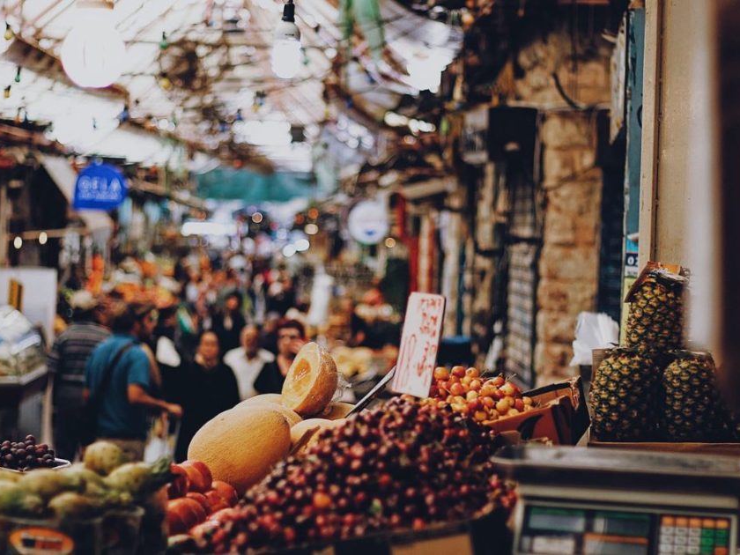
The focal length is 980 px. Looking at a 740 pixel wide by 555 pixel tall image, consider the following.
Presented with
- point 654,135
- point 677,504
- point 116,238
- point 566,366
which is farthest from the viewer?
point 116,238

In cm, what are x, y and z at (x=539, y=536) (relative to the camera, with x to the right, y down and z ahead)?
(43, 66, 249)

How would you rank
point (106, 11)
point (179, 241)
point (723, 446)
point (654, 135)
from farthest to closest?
point (179, 241)
point (106, 11)
point (654, 135)
point (723, 446)

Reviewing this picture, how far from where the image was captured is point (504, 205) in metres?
9.91

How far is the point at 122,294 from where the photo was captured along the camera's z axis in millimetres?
17416

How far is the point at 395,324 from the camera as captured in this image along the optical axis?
14.8 meters

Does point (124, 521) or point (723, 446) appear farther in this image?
point (723, 446)

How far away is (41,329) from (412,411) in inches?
378

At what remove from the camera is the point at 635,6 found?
527 centimetres

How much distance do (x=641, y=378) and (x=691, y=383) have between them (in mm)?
171

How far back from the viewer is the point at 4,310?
10.2 metres

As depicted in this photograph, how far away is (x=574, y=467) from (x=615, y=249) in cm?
528

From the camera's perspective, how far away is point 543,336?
7.89 meters

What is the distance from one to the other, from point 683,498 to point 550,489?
1.08ft

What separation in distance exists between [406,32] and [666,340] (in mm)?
6798

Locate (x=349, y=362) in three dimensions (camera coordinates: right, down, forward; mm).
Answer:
(-267, 1094, 12570)

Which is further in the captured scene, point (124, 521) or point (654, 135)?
point (654, 135)

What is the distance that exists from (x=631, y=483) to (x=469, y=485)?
0.63 meters

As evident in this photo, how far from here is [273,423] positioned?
3.87 m

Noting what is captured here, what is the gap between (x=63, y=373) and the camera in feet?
30.2

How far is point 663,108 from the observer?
4.60 m

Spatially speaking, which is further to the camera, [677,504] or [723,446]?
[723,446]

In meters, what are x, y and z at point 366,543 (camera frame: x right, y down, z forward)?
(-0.01, 0.70, 2.57)
